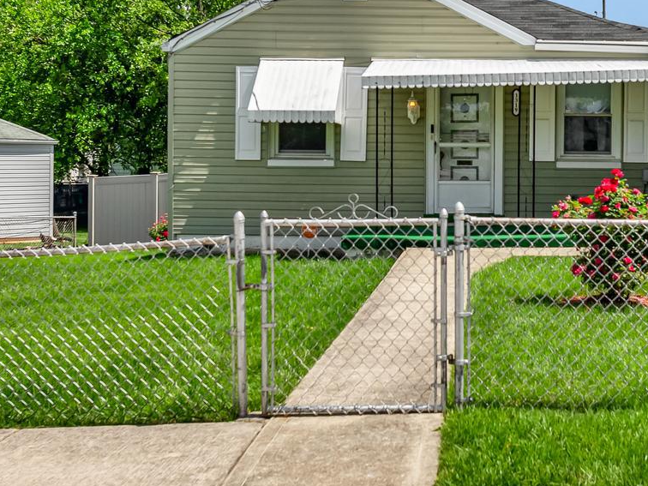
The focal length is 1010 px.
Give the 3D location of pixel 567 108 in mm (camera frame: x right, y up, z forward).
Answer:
(3776, 2086, 15207)

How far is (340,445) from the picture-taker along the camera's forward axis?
5.59 meters

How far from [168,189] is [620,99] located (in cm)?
823

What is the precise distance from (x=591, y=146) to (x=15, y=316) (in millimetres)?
9255

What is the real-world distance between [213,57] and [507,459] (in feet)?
38.3

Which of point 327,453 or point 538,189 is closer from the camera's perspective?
point 327,453

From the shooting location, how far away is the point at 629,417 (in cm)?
559

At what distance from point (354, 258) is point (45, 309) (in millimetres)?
5350

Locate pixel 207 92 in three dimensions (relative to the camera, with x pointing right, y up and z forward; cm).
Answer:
(-175, 234, 1574)

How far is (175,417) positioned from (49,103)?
2756cm

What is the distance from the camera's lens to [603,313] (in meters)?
8.31

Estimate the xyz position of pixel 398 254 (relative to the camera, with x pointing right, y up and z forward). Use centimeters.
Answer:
(103, -14, 1382)

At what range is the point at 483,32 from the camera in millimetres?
15182

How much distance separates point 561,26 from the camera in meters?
17.0

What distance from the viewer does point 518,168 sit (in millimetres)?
15269

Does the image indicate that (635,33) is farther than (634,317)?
Yes

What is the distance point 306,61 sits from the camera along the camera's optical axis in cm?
1531

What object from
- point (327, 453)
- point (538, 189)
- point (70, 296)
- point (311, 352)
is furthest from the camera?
point (538, 189)

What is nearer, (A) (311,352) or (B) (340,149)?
(A) (311,352)

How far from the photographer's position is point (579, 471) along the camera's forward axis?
481 cm

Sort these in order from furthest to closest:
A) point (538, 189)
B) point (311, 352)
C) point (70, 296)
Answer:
point (538, 189) > point (70, 296) > point (311, 352)

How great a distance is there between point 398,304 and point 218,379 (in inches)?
119

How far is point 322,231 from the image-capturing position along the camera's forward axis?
15.5m
